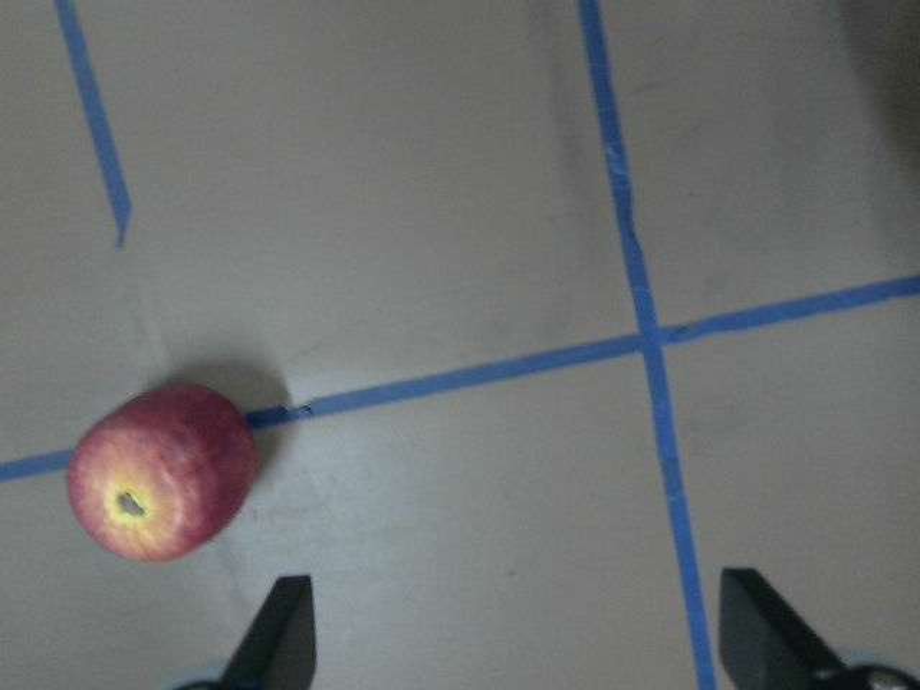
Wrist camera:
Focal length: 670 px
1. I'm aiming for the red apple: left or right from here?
left
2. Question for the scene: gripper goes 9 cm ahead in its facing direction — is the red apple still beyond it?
yes
